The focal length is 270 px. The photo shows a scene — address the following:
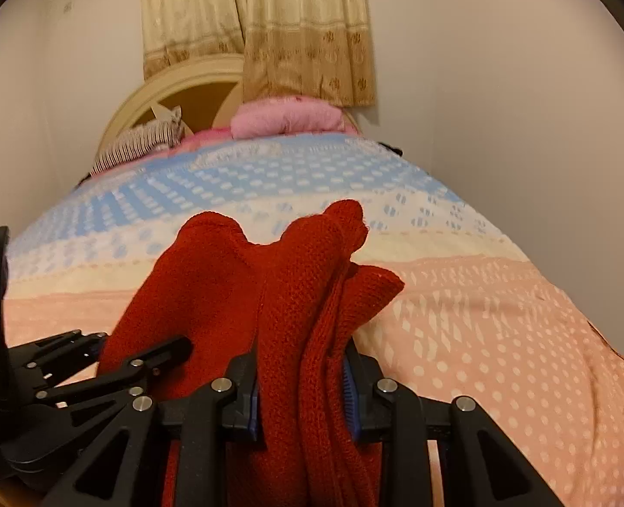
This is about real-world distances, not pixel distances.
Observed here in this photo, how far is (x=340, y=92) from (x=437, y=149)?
0.792m

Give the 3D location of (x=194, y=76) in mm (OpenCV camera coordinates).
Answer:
(-714, -1121, 1289)

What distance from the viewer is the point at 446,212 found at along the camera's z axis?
0.456m

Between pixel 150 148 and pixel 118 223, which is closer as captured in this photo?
pixel 118 223

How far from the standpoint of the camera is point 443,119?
149.8 cm

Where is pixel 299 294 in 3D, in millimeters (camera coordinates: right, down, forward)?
(-5, 16, 101)

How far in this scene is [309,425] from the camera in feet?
0.252

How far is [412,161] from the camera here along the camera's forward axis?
1.789 m

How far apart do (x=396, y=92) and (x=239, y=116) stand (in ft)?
3.530

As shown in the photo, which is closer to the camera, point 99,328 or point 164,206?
point 99,328

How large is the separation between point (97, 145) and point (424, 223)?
217.6 cm

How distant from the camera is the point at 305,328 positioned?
3.73 inches

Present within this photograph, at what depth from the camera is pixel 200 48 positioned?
47.65 inches

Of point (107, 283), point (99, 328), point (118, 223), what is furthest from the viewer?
point (118, 223)

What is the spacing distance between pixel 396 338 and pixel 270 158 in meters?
0.701

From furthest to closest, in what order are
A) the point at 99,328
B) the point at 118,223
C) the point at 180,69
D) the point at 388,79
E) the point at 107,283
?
the point at 388,79 → the point at 180,69 → the point at 118,223 → the point at 107,283 → the point at 99,328

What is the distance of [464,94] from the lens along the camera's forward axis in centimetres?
120.7

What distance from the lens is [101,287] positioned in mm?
305

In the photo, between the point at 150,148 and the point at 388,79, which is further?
the point at 388,79

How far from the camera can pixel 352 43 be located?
1.284 metres

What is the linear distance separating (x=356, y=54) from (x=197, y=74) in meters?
0.997

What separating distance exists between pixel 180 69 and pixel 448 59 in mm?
1692

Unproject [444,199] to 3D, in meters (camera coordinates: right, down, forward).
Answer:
(0.293, -0.122, 0.532)
